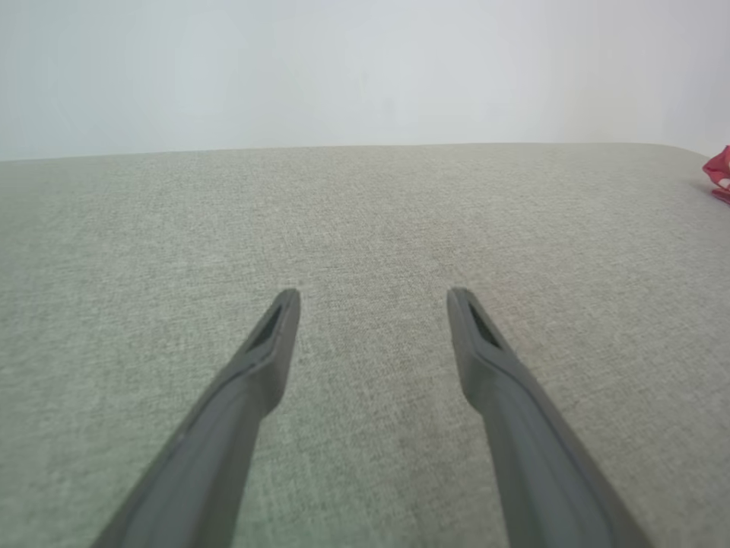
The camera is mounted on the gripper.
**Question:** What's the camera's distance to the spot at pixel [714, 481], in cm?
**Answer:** 11.3 centimeters

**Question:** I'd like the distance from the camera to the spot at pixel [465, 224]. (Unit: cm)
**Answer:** 21.1 centimeters

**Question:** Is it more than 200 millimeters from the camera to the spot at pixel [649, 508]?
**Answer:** no

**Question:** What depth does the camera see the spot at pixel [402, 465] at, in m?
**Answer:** 0.106 meters

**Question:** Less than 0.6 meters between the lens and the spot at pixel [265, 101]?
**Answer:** yes

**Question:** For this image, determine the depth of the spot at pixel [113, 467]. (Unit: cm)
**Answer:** 9.5 centimeters

